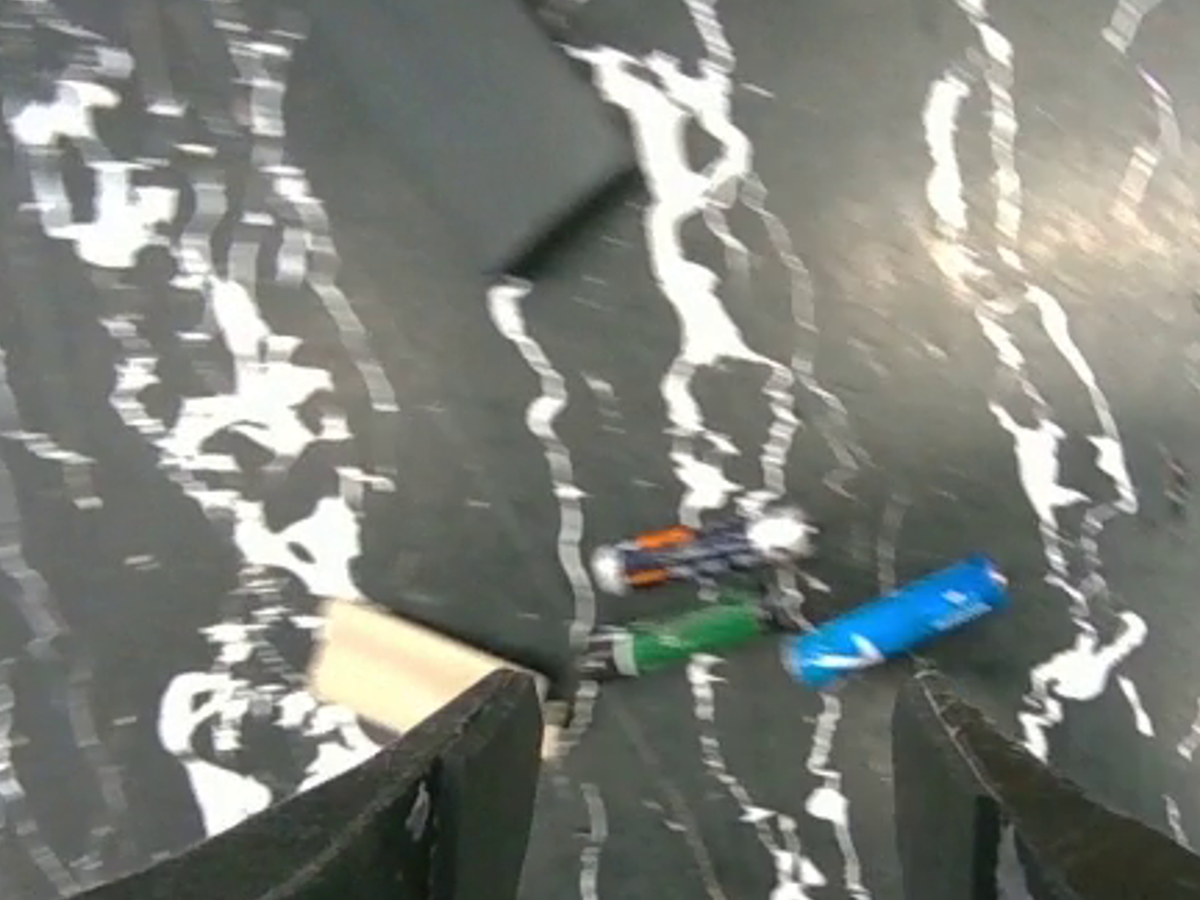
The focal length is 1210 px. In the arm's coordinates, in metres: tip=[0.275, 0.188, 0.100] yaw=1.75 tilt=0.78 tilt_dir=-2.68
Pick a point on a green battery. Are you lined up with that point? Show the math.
Green battery: at (651, 645)
Spot straight below the gripper: (848, 591)
Gap right in the picture ~ -0.037 m
Gap up in the picture ~ -0.010 m
Picture right, in the arm's axes = (cos(yaw), sin(yaw)) = (cos(1.75), sin(1.75)) = (-0.178, 0.984)
Picture up, in the arm's axes = (-sin(yaw), cos(yaw)) = (-0.984, -0.178)
Move = gap right * picture right + gap up * picture up = -0.037 * (-0.178, 0.984) + (-0.010) * (-0.984, -0.178) = (0.016, -0.035) m
Goal = tip + move = (0.275, 0.188) + (0.016, -0.035) = (0.291, 0.153) m
Length of the move = sqrt(0.016**2 + (-0.035)**2) = 0.038 m
Lined up (within 0.02 m)? 0.038 >= 0.02, so no
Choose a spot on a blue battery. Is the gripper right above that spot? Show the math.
Blue battery: at (962, 590)
Spot straight below the gripper: (848, 591)
Gap right in the picture ~ 0.024 m
Gap up in the picture ~ 0.003 m
Picture right, in the arm's axes = (cos(yaw), sin(yaw)) = (cos(1.75), sin(1.75)) = (-0.178, 0.984)
Picture up, in the arm's axes = (-sin(yaw), cos(yaw)) = (-0.984, -0.178)
Move = gap right * picture right + gap up * picture up = 0.024 * (-0.178, 0.984) + 0.003 * (-0.984, -0.178) = (-0.007, 0.023) m
Goal = tip + move = (0.275, 0.188) + (-0.007, 0.023) = (0.268, 0.211) m
Length of the move = sqrt((-0.007)**2 + 0.023**2) = 0.024 m
Lined up (within 0.02 m)? 0.024 >= 0.02, so no
